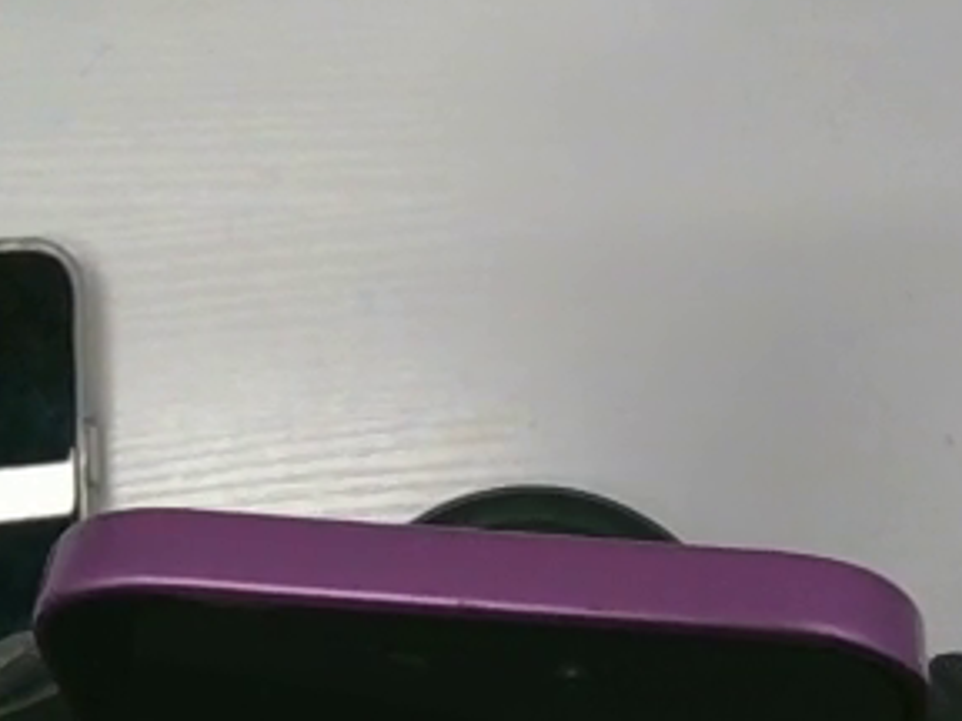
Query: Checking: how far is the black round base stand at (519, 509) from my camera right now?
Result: 37.8 cm
